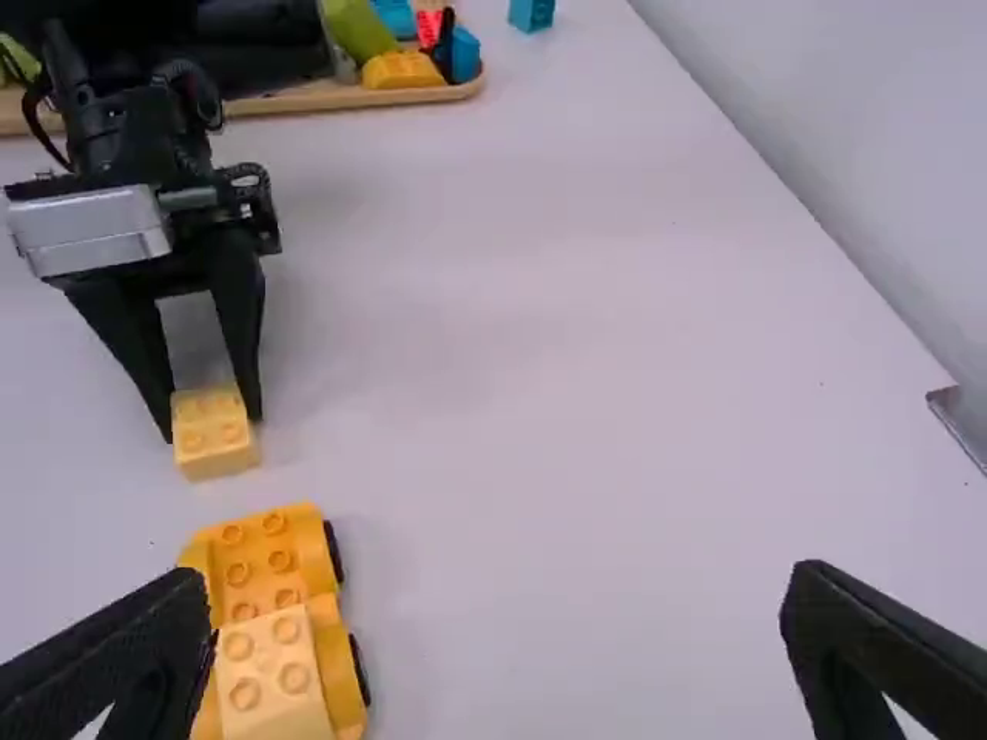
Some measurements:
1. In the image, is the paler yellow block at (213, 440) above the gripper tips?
Yes.
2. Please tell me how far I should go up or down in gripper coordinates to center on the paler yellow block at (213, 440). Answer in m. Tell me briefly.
The gripper should go 0.070m down.
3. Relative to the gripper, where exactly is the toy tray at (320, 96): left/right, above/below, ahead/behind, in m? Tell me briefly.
The move is 0.130m to the left, 0.066m up and 0.412m forward.
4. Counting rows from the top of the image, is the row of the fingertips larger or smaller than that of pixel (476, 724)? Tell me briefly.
The row number is smaller for the fingertips.
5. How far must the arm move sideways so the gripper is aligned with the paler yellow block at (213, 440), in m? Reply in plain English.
Roughly 0.127m to the left for the paler yellow block at (213, 440).
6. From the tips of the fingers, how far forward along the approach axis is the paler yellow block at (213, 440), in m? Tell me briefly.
About 0.159m.
